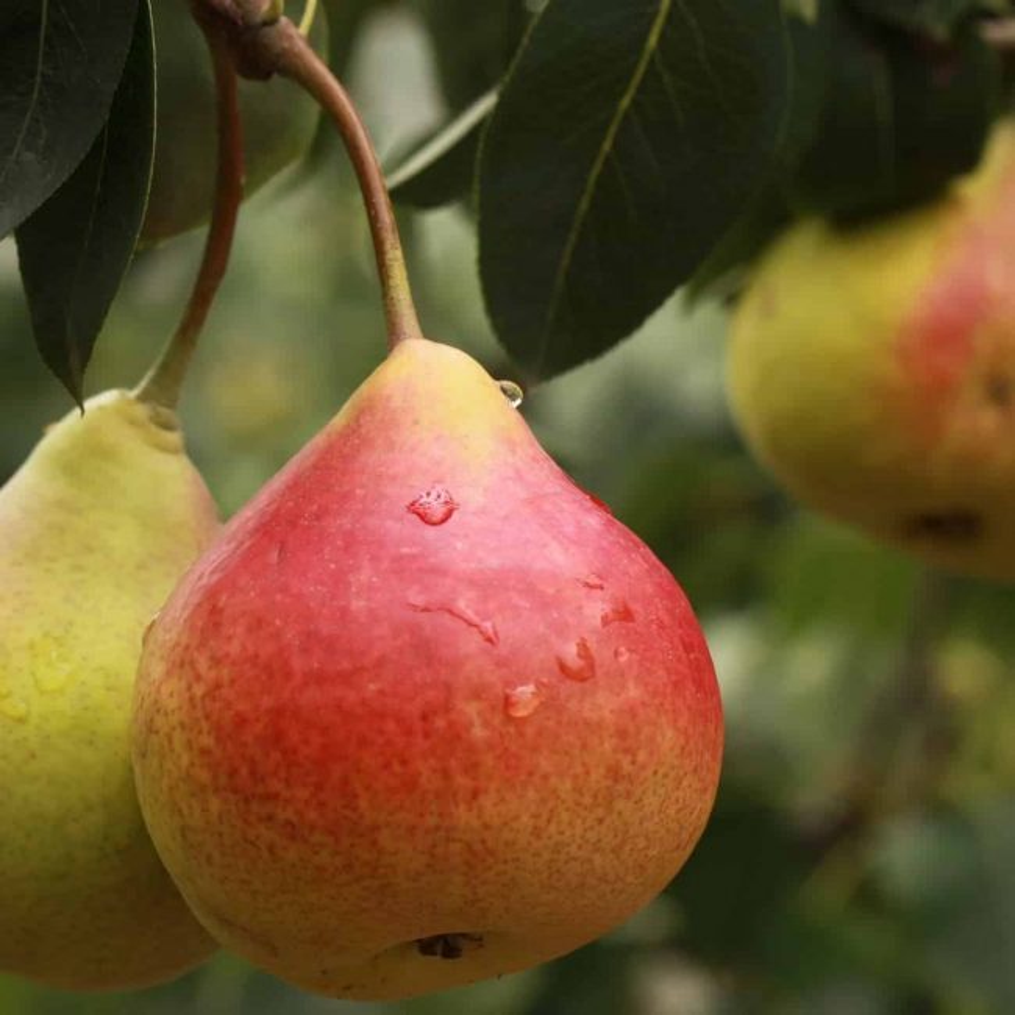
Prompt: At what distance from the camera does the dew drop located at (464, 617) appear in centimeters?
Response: Roughly 40.2 cm.

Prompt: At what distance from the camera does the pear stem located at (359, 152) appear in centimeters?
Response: Roughly 44.3 cm.

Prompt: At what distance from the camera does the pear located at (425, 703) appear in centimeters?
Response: Roughly 39.8 cm.

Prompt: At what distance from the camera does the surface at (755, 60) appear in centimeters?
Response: Roughly 49.5 cm.

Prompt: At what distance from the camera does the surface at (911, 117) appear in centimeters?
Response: Roughly 61.1 cm.

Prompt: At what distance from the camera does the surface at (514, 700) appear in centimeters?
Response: Roughly 39.9 cm.

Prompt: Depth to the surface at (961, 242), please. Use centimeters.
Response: Roughly 61.4 cm.

